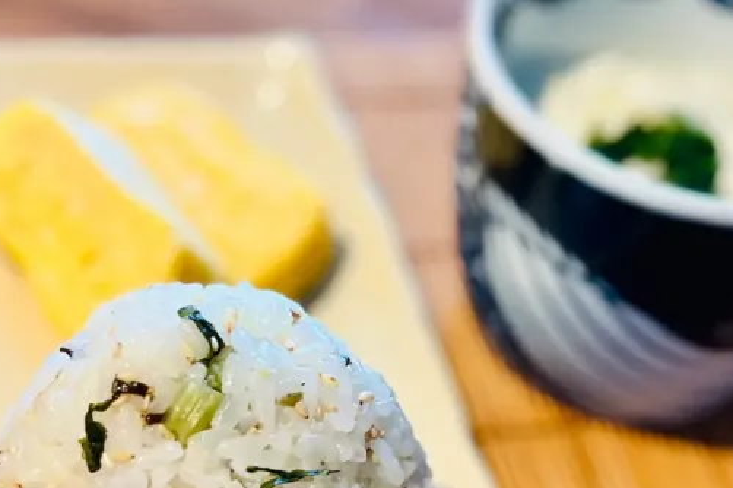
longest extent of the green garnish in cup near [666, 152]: 2.5 centimetres
